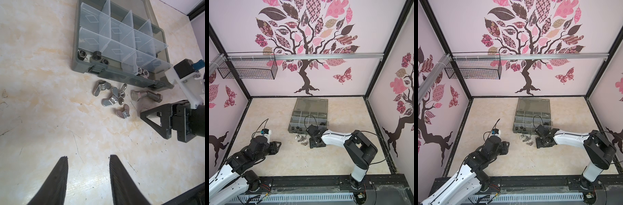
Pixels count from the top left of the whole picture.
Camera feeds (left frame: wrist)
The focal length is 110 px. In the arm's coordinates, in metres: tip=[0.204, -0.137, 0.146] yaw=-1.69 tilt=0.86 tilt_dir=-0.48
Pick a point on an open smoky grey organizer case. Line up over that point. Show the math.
Open smoky grey organizer case: pixel (75, 44)
Where the gripper would land: (58, 150)
Offset right in the image: about 0.010 m
Offset up in the image: about 0.192 m
Image right, in the arm's axes = (cos(yaw), sin(yaw)) = (cos(-1.69), sin(-1.69)) = (-0.119, -0.993)
Image up, in the arm's axes = (-sin(yaw), cos(yaw)) = (0.993, -0.119)
Move = offset right * image right + offset up * image up = 0.010 * (-0.119, -0.993) + 0.192 * (0.993, -0.119) = (0.189, -0.033) m
Goal = tip + move = (0.204, -0.137) + (0.189, -0.033) = (0.393, -0.170) m
Distance to move = sqrt(0.189^2 + (-0.033)^2) = 0.192 m
Already lined up (within 0.02 m)? 0.192 >= 0.02, so no
